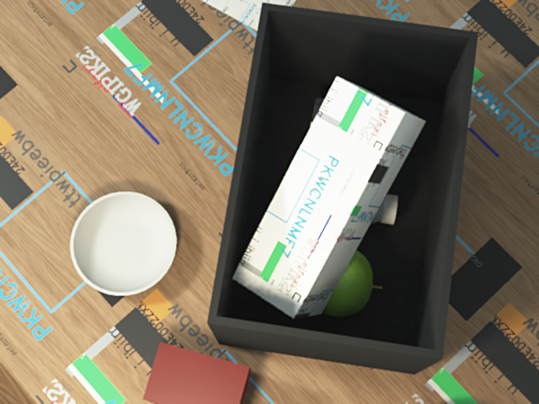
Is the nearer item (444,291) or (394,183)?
(444,291)

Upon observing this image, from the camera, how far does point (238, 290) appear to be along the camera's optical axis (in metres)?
0.982

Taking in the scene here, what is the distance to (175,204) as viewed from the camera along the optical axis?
1.009 metres

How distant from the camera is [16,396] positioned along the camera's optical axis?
1762 millimetres

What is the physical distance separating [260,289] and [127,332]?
183mm

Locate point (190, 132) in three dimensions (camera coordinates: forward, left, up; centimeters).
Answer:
(102.9, 8.5, 7.5)

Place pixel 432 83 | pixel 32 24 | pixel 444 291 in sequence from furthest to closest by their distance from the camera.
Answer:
pixel 32 24
pixel 432 83
pixel 444 291

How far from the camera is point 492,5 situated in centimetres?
106.3

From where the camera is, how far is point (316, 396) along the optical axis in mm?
958

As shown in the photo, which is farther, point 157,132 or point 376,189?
point 157,132

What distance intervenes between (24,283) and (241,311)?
0.227 m

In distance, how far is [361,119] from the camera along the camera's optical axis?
2.734 feet

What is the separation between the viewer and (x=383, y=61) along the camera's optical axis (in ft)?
3.114

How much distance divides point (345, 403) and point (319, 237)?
205mm

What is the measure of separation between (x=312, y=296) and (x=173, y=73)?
32.5 centimetres

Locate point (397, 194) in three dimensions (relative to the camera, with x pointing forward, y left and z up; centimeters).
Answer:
(100.6, -13.6, 0.8)

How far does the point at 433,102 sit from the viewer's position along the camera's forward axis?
103.2 cm
